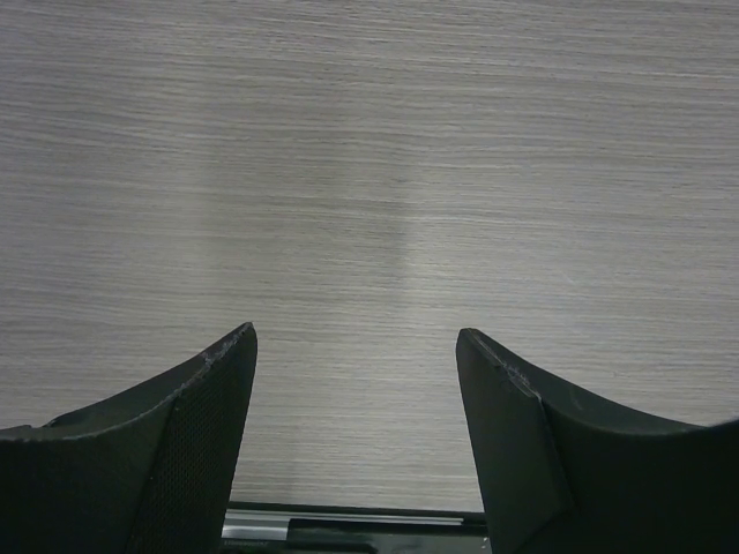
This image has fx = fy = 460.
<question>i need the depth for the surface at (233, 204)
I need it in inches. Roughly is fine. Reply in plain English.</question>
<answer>The surface at (233, 204) sits about 12 inches away.</answer>
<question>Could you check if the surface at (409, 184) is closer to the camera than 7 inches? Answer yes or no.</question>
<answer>No</answer>
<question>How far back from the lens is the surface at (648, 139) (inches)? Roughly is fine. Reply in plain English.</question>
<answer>Depth: 12 inches.</answer>
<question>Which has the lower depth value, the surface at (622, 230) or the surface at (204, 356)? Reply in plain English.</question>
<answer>Closer: the surface at (204, 356)</answer>
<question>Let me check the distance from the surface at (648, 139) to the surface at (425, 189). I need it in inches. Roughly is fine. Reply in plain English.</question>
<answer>About 6 inches.</answer>
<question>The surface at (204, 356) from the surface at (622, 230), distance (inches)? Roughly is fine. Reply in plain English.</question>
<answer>Around 12 inches.</answer>
